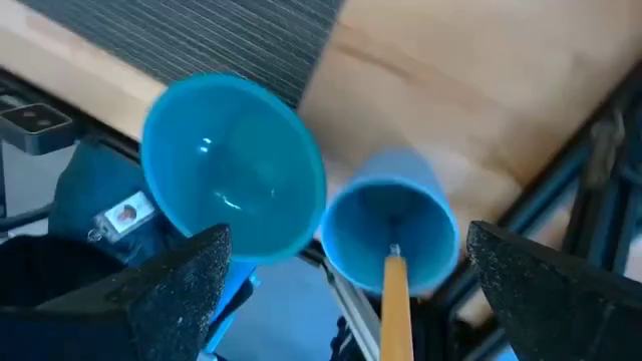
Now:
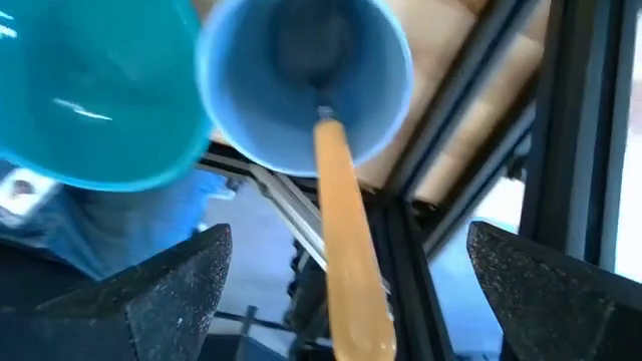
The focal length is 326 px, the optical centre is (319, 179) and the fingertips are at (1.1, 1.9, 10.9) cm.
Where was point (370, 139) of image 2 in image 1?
[423, 277]
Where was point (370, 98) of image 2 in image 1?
[428, 244]
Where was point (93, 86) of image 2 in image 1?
[239, 187]
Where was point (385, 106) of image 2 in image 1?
[437, 257]
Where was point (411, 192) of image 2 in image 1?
[454, 312]
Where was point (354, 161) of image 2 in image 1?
[409, 289]
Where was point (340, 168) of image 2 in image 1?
[399, 292]
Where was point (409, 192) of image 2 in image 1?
[452, 312]
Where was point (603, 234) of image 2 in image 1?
out of view
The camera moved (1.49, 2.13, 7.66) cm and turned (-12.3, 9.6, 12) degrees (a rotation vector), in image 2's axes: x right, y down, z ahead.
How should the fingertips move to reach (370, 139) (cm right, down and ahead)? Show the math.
Same point in image 1: (423, 277)
Lens distortion: small
With the camera's turn undone = (423, 277) rotated by (12.3, -9.6, -12) degrees = (373, 186)
Disparity in y = 186 - 139 = 47 px
Pixels from centre = 186 - 179 = 7 px
Depth = (focal length · move down - pixels from centre · move ahead) / disparity = (326 · 2.13 - 7 · 7.66) / 47 = (694.38 - 53.62) / 47 = 640.76 / 47 = 13.6 cm
Right of the camera = (x - centre x) · depth / focal length = (370 - 319) · 13.6 / 326 = 2.1 cm
Down from the camera = (y - centre y) · depth / focal length = (139 - 179) · 13.6 / 326 = -1.7 cm
From the fingertips = (right, down, depth) - fingertips = (2.1, -1.7, 13.6) - (1.1, 1.9, 10.9) = (1.0, -3.6, 2.7) cm
If I closed now, would that point be between the fingertips? no
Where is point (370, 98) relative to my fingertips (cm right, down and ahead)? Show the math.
Same point in image 1: (428, 244)
Lens distortion: small
With the camera's turn undone = (428, 244) rotated by (12.3, -9.6, -12) degrees = (372, 155)
Disparity in y = 155 - 98 = 57 px
Pixels from centre = 155 - 179 = -24 px
Depth = (focal length · move down - pixels from centre · move ahead) / disparity = (326 · 2.13 - (-24) · 7.66) / 57 = (694.38 - (-183.84)) / 57 = 878.22 / 57 = 15.4 cm
Right of the camera = (x - centre x) · depth / focal length = (370 - 319) · 15.4 / 326 = 2.4 cm
Down from the camera = (y - centre y) · depth / focal length = (98 - 179) · 15.4 / 326 = -3.8 cm
From the fingertips = (right, down, depth) - fingertips = (2.4, -3.8, 15.4) - (1.1, 1.9, 10.9) = (1.3, -5.7, 4.5) cm
If I closed now, would that point be between the fingertips? no
